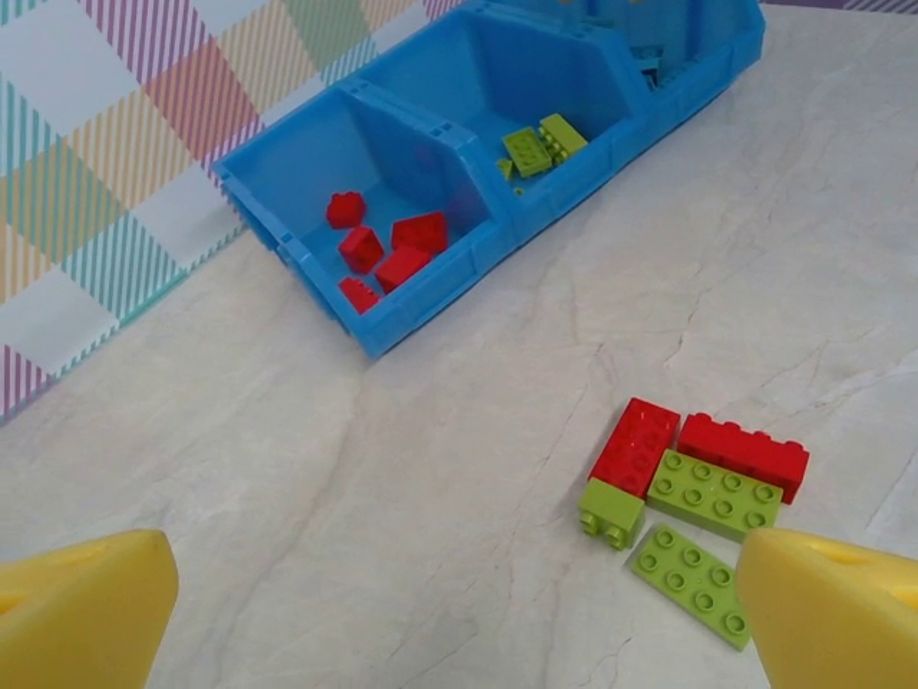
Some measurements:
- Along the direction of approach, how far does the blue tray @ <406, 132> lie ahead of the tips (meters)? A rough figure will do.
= 0.43
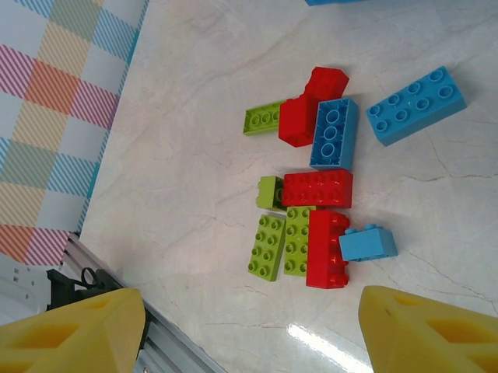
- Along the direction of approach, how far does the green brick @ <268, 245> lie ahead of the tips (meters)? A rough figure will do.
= 0.19
